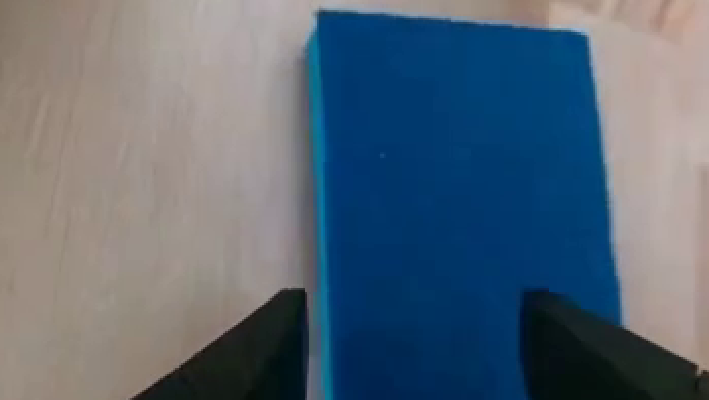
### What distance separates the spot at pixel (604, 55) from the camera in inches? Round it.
7 in

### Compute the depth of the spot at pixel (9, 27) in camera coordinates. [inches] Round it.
5 in

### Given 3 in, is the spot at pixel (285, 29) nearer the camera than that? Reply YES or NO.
NO

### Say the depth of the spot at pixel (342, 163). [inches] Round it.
5 in

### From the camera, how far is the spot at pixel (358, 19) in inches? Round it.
5 in

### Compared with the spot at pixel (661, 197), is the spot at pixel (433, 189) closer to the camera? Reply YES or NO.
YES

